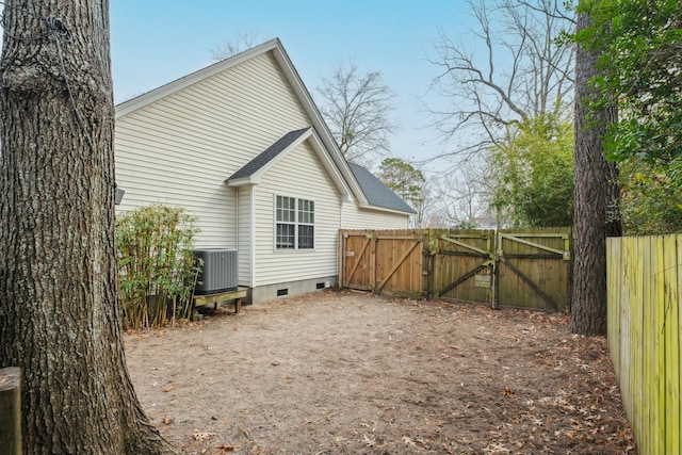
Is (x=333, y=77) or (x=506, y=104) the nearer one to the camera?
(x=506, y=104)

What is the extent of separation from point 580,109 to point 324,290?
769cm

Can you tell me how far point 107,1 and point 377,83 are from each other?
74.1 feet

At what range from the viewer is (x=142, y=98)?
681 cm

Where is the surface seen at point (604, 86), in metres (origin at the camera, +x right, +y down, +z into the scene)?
(2.29, -1.22, 2.92)

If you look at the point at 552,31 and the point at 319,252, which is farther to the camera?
the point at 552,31

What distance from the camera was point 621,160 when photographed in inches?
111

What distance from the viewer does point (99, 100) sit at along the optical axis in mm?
1954

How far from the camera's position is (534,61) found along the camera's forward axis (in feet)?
51.0

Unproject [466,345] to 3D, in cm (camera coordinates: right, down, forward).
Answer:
(193, 182, 519)

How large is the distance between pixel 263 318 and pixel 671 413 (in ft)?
20.9

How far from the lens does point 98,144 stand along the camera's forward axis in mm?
1944

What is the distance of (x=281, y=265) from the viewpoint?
29.8 ft

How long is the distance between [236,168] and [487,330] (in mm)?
6832

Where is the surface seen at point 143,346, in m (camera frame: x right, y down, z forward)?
(-2.94, 1.77, 5.01)

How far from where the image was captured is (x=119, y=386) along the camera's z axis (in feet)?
6.43

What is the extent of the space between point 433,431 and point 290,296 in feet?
22.5

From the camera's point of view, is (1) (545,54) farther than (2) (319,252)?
Yes

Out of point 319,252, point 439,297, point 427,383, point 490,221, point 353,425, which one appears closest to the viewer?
point 353,425

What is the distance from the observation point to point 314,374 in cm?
403

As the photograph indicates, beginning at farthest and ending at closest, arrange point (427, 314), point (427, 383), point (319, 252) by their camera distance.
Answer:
point (319, 252) → point (427, 314) → point (427, 383)

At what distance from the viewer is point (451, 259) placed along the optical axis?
336 inches

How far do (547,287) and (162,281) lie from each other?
779 centimetres
